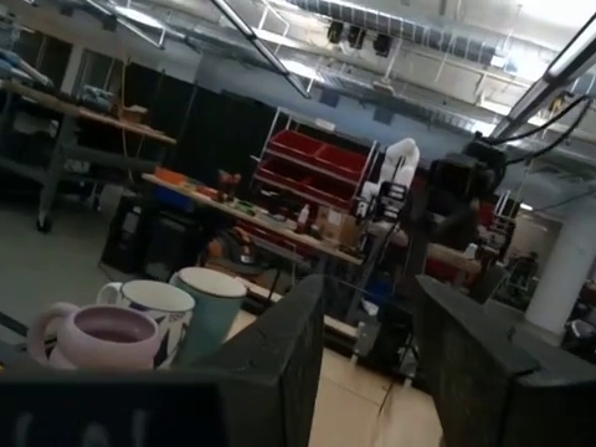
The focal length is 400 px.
Q1. Say the depth of the spot at (x=510, y=102).
A1. The camera is 3.8 meters from the spot at (x=510, y=102).

Q2. Say the depth of the spot at (x=442, y=206).
A2. The camera is 0.5 meters from the spot at (x=442, y=206).

Q3. Say the depth of the spot at (x=35, y=194).
A3. The camera is 3.6 meters from the spot at (x=35, y=194).

